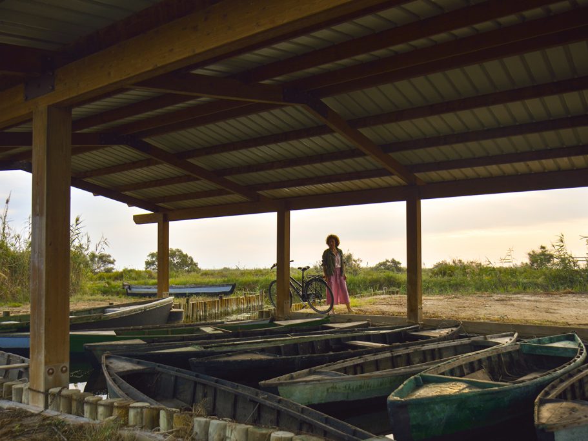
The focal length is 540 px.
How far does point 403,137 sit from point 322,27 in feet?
12.3

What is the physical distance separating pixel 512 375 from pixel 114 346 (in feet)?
15.2

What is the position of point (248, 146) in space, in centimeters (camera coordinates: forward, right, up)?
(947, -80, 130)

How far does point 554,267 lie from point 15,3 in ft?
63.7

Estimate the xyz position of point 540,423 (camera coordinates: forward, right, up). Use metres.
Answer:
(3.75, 1.72, -1.42)

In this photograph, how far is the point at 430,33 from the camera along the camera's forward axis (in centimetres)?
521

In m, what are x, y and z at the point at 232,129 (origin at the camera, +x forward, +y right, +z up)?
(9.01, -1.02, 1.52)

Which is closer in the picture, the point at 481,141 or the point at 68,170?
the point at 68,170

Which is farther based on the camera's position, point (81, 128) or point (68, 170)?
point (81, 128)

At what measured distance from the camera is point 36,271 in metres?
5.16

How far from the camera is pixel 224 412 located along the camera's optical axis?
4487 mm

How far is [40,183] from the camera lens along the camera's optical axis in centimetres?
517

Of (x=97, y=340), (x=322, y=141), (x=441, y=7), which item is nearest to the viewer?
(x=441, y=7)

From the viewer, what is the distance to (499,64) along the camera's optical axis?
246 inches

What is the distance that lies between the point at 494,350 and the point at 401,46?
11.7ft

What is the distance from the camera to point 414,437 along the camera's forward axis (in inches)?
158

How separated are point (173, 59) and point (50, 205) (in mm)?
1935

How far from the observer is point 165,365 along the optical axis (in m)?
5.56

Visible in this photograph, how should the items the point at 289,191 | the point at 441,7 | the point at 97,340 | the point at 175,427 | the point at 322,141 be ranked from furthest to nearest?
the point at 289,191
the point at 322,141
the point at 97,340
the point at 441,7
the point at 175,427

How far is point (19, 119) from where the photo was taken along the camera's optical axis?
5.81m

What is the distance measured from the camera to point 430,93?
7.12 meters

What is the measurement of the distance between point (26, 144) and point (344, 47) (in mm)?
5344

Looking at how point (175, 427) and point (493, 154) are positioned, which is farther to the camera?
point (493, 154)
